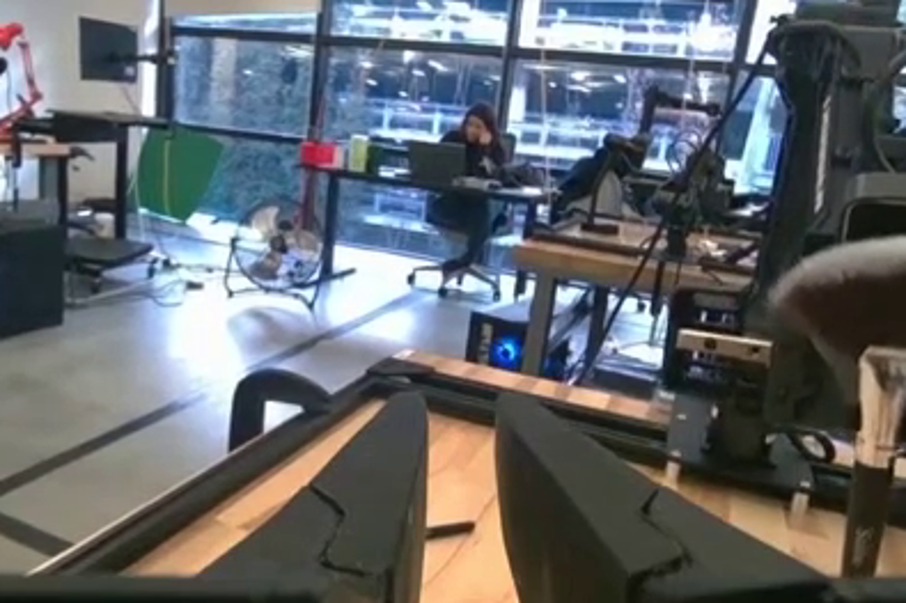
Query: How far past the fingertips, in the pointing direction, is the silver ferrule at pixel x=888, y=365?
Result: Still 16.1 centimeters.
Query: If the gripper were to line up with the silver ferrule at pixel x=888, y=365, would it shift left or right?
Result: Right!
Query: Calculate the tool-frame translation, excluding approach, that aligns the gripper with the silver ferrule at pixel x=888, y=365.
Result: You'd move 17.8 centimeters to the right and 6.4 centimeters down.
